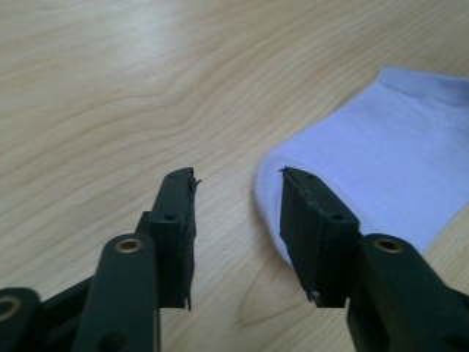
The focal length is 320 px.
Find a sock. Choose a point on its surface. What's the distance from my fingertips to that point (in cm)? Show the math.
Where the fingertips would meet: pixel (233, 181), depth ≈ 11.2 cm
Sock: pixel (409, 150), depth ≈ 18.0 cm
Forward = object depth - fingertip depth = 18.0 - 11.2 = 6.8 cm
Right of the fingertips ≈ 10.6 cm
Down from the fingertips ≈ -1.7 cm
Total distance = sqrt(forward^2 + right^2 + down^2) = sqrt(6.8^2 + 10.6^2 + (-1.7)^2) = 12.7 cm
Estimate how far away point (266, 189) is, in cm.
15.2
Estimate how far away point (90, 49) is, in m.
0.197
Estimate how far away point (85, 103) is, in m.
0.175
